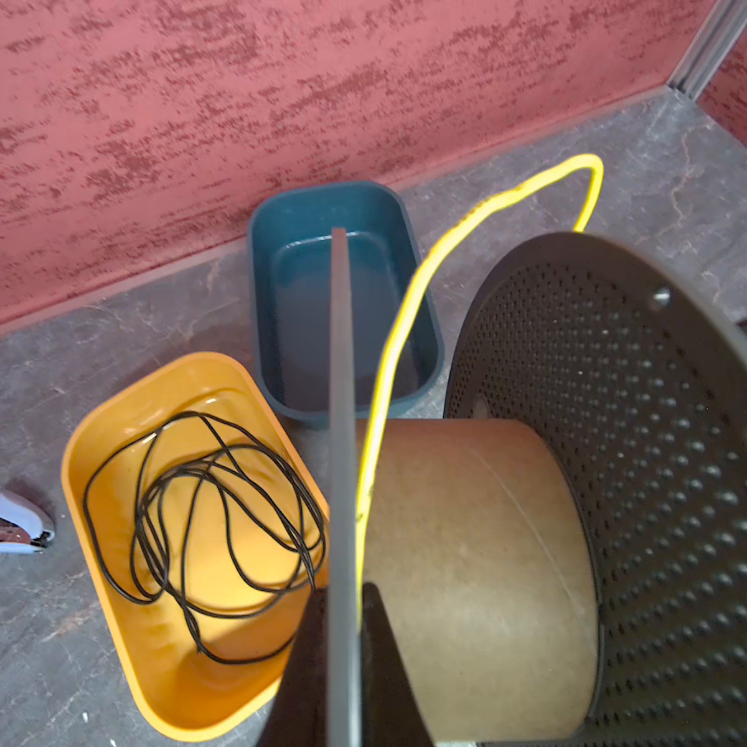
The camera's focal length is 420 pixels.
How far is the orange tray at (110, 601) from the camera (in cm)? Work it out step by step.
Physical span: about 24.8 cm
Opposite edges: (152, 373), (264, 703)
Span in the image = sqrt((264 - 152)^2 + (703 - 373)^2) = 348 px
Distance from the camera = focal length * physical span / span in the image = 420 * 24.8 / 348 = 29.9 cm
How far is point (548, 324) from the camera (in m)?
0.124
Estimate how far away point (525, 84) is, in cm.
51.9
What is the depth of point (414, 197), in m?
0.526
